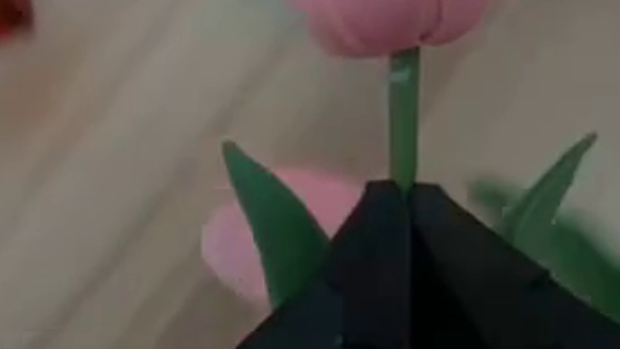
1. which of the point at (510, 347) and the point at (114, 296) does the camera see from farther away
The point at (114, 296)
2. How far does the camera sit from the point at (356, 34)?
About 0.105 meters
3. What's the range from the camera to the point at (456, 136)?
About 0.211 meters
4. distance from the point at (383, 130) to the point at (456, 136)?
About 0.022 meters
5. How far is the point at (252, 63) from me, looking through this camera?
About 0.225 meters
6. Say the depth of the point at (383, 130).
About 0.214 meters
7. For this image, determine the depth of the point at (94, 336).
About 0.207 meters
